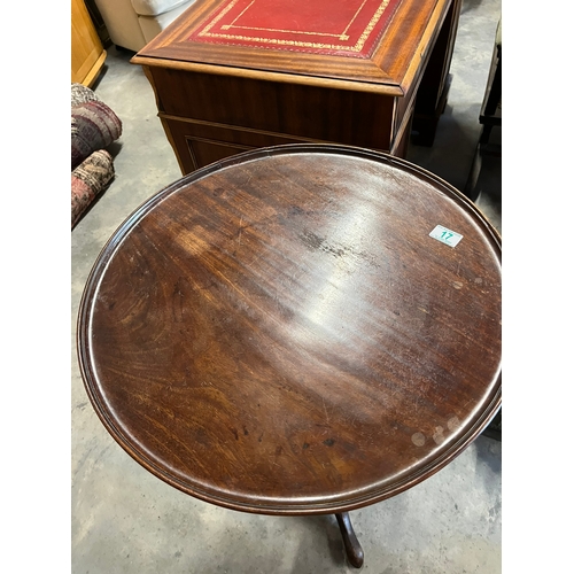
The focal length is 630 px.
Q: What's the actual width across the tilt top table @ [295, 331]?
A: 77 cm.
Q: Which object lies further away from the lens, the table leg @ [350, 540] or the tilt top table @ [295, 331]?
A: The table leg.
Q: How far is the tilt top table @ [295, 331] located from the table leg @ [350, 540]?
A: 59 cm.
